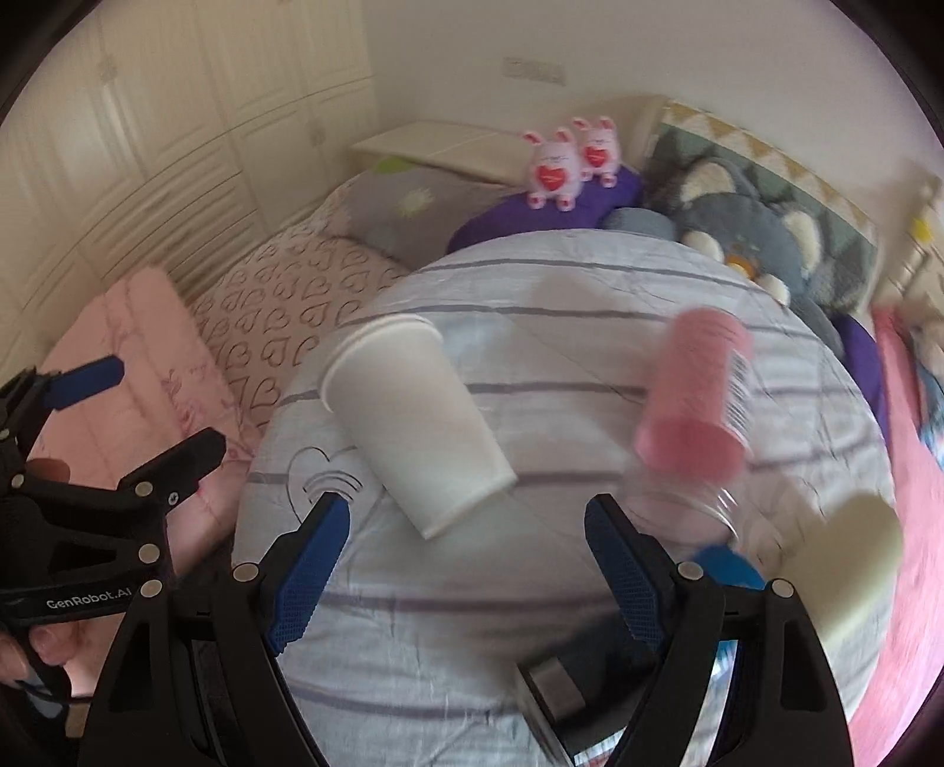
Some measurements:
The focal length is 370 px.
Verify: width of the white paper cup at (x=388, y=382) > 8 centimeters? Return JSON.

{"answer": false}

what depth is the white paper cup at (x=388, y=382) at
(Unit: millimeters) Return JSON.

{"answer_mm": 161}

